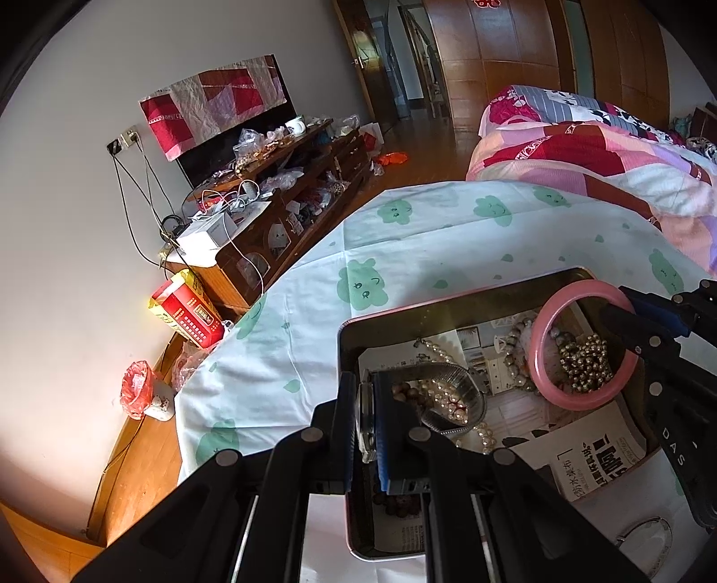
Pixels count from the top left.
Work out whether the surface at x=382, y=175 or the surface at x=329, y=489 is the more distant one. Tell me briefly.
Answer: My answer is the surface at x=382, y=175.
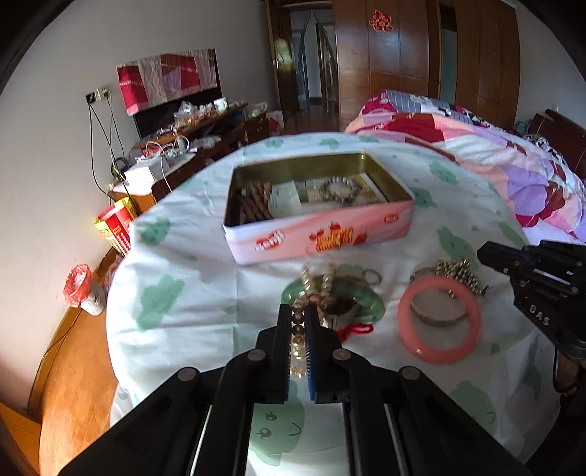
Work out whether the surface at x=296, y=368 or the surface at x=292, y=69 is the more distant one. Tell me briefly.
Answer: My answer is the surface at x=292, y=69.
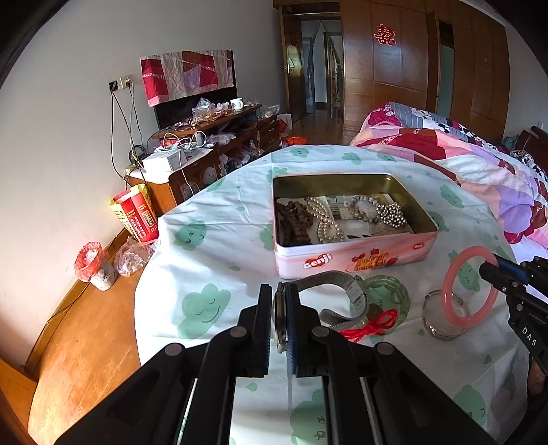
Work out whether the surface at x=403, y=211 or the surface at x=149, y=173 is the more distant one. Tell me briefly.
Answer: My answer is the surface at x=149, y=173.
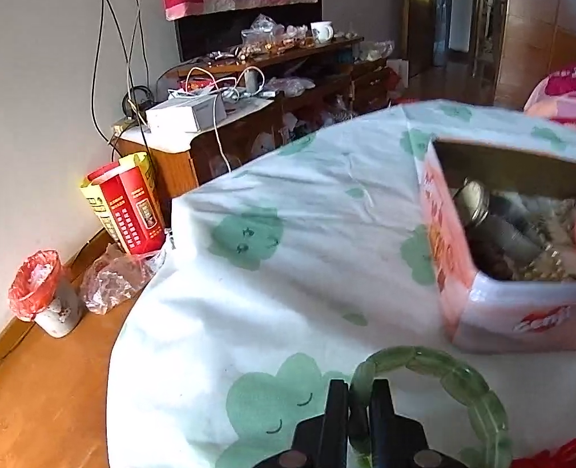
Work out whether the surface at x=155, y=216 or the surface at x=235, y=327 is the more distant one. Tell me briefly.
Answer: My answer is the surface at x=155, y=216.
